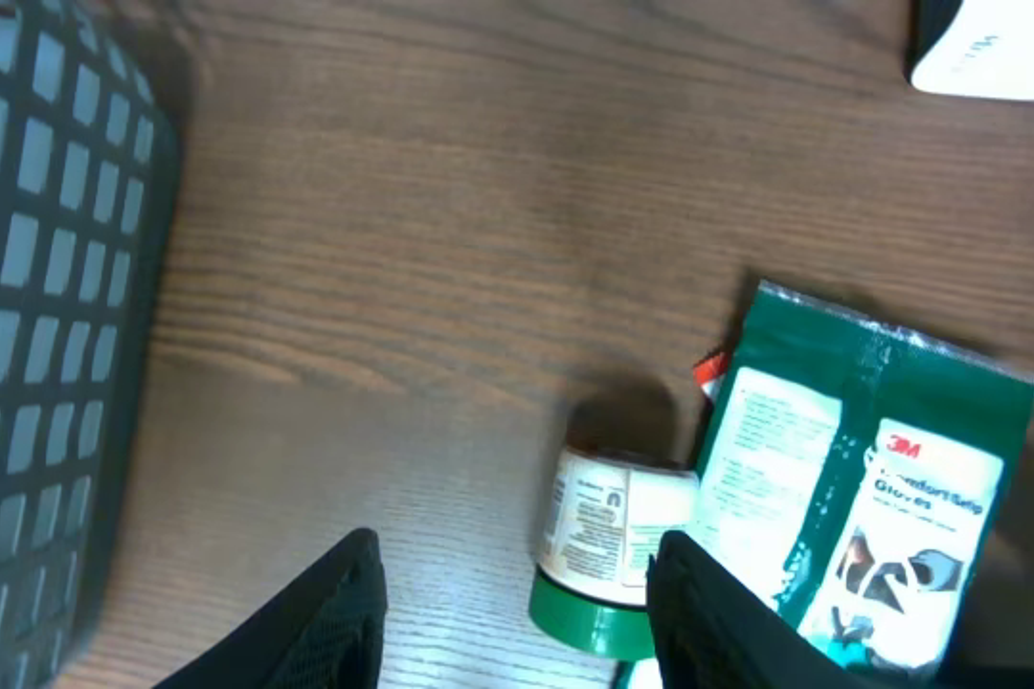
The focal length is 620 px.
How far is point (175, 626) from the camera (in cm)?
33.6
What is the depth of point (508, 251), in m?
0.34
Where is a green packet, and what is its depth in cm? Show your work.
Location: (856, 462)
Edges: (707, 436), (982, 536)
Apparent size = sqrt((982 - 707)**2 + (536 - 436)**2) = 293 px
Physical size ~ 13.6 cm
Depth = focal length * physical size / apparent size = 620 * 13.6 / 293 = 28.8 cm
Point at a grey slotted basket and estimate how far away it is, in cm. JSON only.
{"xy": [35, 146], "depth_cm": 22.9}
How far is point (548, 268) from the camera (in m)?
0.34
